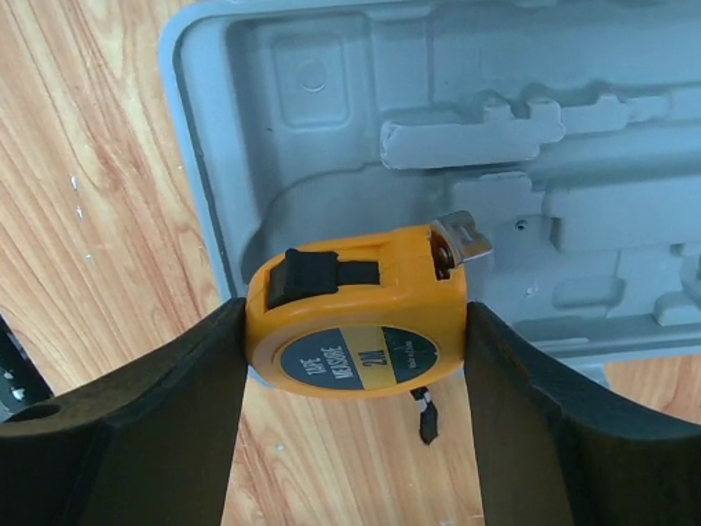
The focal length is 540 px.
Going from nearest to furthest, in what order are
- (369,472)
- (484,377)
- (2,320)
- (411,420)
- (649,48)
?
(484,377) → (649,48) → (2,320) → (411,420) → (369,472)

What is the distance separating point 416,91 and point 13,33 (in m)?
0.107

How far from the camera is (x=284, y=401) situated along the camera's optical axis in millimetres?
221

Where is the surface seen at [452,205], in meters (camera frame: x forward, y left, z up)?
(0.153, -0.030, 0.017)

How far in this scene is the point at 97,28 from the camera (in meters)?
0.141

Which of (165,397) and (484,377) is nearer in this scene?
(165,397)

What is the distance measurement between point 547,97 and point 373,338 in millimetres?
80

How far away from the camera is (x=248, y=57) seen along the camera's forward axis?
0.449 feet

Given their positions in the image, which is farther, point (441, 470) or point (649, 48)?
point (441, 470)

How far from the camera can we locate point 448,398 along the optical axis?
8.74 inches

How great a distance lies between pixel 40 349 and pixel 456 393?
160 millimetres

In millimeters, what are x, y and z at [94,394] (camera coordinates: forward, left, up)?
(86, 40, -20)

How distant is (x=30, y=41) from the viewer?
0.143 meters

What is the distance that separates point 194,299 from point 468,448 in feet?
0.452

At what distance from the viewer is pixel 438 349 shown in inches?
5.33

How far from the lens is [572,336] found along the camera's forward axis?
0.185 m

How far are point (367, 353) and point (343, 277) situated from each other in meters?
0.024

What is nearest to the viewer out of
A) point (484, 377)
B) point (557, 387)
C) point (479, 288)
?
point (557, 387)

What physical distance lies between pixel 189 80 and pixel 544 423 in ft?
0.352

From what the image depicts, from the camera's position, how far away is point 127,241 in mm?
178

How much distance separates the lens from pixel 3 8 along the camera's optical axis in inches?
5.44

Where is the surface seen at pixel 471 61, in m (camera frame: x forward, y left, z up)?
(0.139, -0.032, 0.054)

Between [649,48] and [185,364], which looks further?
[649,48]
